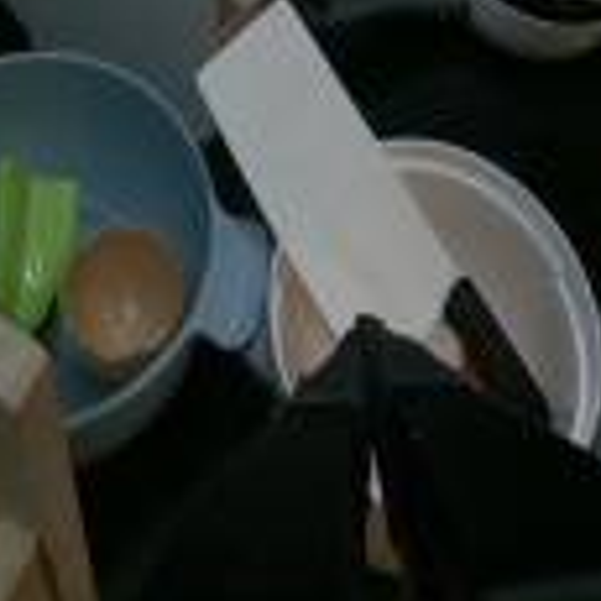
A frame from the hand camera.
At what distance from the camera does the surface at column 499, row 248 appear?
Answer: 30.7 cm
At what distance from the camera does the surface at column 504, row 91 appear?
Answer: 39.3 cm
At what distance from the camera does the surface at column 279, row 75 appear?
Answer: 28.8 cm
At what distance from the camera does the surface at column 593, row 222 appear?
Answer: 36.5 cm
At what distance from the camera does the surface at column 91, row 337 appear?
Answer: 28.9 cm
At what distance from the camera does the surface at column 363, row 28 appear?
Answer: 37.5 cm
